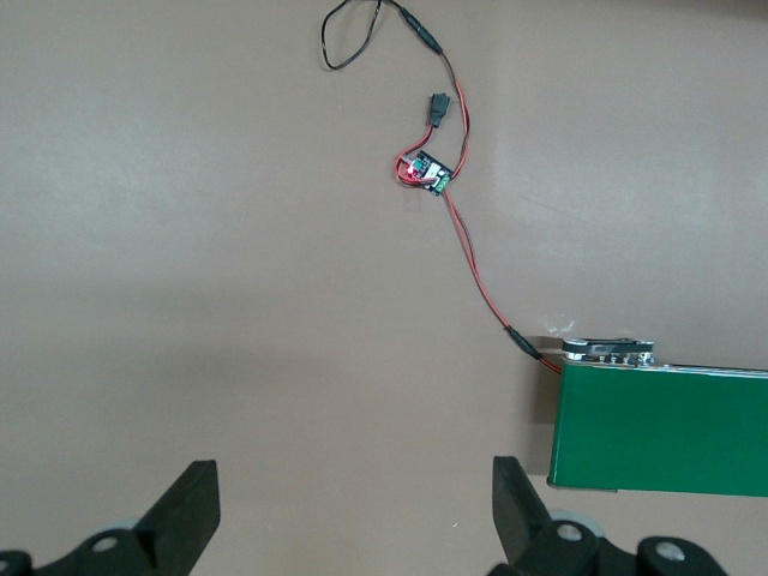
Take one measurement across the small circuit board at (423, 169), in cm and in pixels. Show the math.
Actual size ≈ 5.0 cm
Endpoints: (411, 160), (446, 185)
Size in pixels = √((446 − 411)² + (185 − 160)²) = 43 px
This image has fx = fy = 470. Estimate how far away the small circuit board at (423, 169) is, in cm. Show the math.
Depth = focal length × actual size ÷ size in pixels = 470 × 5.0 ÷ 43 = 54.7 cm
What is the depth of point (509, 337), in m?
0.599
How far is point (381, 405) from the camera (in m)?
0.607
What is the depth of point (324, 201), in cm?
57.3
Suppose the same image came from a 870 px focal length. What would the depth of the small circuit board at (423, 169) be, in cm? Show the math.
Depth = focal length × actual size ÷ size in pixels = 870 × 5.0 ÷ 43 = 101.2 cm
